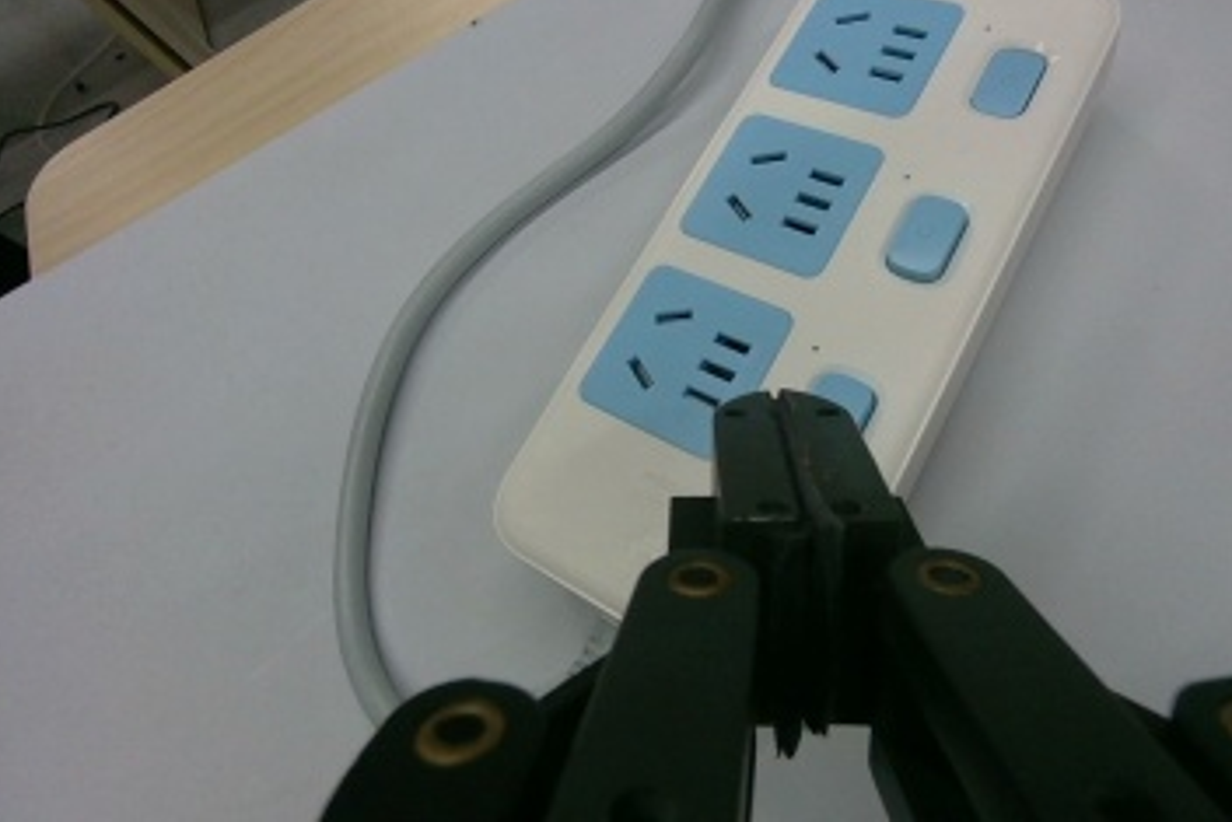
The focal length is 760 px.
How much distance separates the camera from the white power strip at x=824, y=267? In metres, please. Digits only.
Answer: 0.153
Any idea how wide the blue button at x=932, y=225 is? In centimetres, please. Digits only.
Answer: 1.2
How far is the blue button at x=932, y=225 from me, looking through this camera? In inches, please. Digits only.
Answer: 5.9
